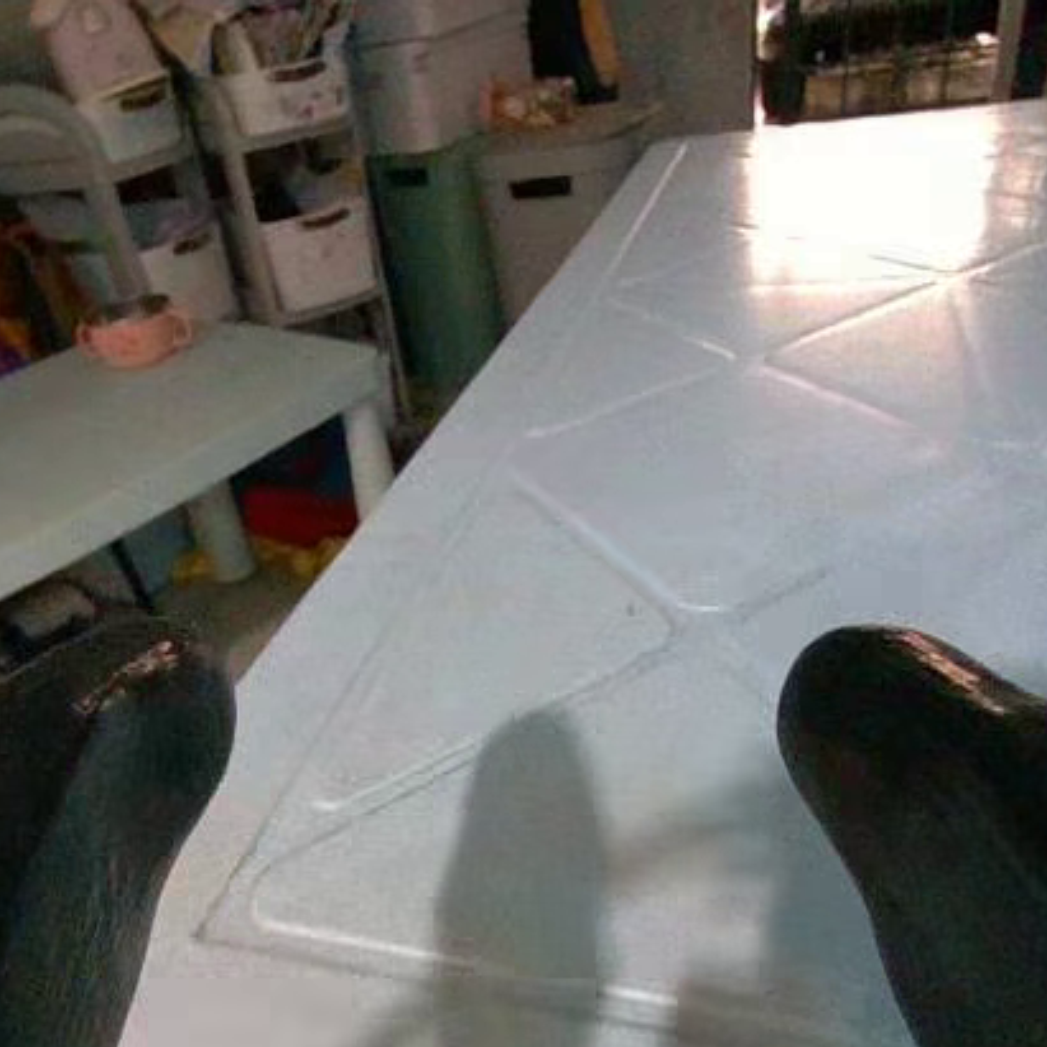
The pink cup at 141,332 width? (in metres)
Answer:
0.075
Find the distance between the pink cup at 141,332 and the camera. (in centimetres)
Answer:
118.6
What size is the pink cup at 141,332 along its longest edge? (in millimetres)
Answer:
129
